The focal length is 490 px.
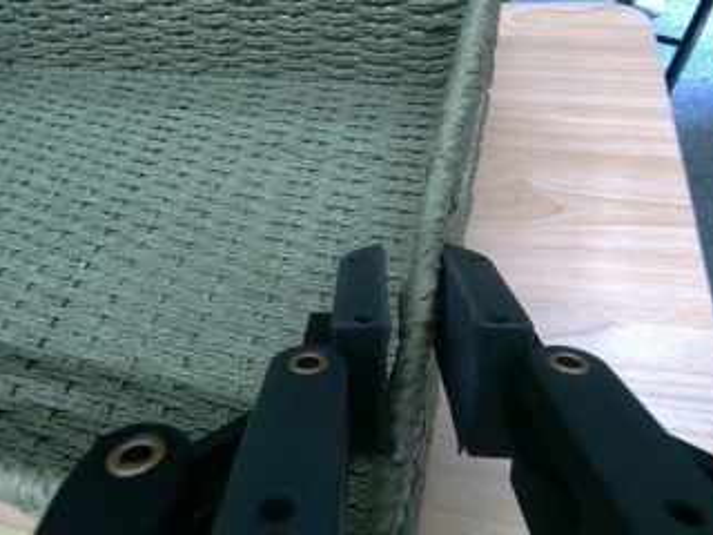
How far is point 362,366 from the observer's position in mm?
78

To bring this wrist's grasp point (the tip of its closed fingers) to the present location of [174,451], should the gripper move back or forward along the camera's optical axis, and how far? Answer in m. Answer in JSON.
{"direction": "back", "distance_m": 0.053}

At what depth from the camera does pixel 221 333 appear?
216 mm

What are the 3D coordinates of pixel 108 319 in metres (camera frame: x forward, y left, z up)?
(0.225, 0.115, -0.024)

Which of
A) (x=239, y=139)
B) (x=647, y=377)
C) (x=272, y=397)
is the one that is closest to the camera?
(x=272, y=397)

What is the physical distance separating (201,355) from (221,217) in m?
0.08

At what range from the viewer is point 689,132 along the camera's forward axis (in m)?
1.10

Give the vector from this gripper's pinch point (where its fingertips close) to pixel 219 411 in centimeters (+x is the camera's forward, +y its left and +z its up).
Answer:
(8.2, 6.5, -5.1)

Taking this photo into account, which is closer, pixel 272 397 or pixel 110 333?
pixel 272 397

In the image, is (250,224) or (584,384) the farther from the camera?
(250,224)

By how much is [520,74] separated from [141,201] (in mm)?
237

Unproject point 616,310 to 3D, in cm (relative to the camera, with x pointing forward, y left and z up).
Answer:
(21.0, -11.4, -1.9)

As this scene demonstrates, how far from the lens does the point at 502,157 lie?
0.863ft

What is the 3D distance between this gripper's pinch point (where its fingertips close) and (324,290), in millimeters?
112

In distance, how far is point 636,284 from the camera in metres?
0.22

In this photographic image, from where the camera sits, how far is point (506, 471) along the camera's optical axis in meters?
0.18

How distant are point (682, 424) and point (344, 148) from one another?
7.95 inches

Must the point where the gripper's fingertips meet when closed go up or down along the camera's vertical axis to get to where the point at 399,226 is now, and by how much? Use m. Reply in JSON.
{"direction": "up", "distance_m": 0.027}

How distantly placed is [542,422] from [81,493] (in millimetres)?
57

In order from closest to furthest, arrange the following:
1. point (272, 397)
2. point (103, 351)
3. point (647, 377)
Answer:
point (272, 397) → point (647, 377) → point (103, 351)

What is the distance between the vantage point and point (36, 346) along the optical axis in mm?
220

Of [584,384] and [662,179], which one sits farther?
[662,179]

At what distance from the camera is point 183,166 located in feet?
0.91

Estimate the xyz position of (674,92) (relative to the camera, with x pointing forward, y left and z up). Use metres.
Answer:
(1.170, -0.780, 0.430)

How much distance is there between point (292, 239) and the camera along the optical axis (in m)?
0.24

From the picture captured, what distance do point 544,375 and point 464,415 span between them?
0.061 feet

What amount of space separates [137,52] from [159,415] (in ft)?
0.79
